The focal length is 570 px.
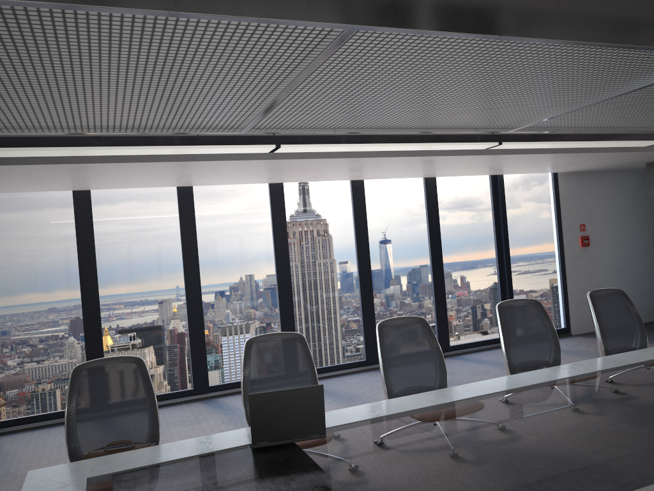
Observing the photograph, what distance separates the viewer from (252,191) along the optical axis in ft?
23.5

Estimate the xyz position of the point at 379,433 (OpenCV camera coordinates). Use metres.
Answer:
(0.26, 0.94, 2.82)

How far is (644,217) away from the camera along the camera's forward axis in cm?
952

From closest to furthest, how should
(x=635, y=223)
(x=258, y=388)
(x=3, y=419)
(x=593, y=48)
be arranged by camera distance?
(x=593, y=48) < (x=258, y=388) < (x=3, y=419) < (x=635, y=223)

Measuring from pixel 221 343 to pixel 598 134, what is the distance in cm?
475

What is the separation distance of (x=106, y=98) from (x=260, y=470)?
1.66m

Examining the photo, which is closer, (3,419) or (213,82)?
(213,82)

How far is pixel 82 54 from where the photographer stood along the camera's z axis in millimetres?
1656

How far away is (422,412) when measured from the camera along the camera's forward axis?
3.12 meters

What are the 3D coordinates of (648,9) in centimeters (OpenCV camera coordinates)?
(112, -82, 197)

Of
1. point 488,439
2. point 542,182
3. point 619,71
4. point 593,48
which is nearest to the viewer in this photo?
point 593,48

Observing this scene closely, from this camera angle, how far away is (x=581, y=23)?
1858 millimetres

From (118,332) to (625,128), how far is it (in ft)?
18.0

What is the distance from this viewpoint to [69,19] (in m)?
1.41

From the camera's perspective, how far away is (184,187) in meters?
6.84

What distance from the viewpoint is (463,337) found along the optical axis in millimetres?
8246

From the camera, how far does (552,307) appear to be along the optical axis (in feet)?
28.8

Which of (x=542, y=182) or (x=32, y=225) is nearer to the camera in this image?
(x=32, y=225)

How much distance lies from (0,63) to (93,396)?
2005 millimetres

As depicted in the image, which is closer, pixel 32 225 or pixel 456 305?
pixel 32 225

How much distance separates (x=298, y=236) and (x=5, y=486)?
4132 millimetres

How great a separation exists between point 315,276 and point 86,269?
278 cm

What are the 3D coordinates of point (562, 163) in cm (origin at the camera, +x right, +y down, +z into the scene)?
(316, -109, 758)
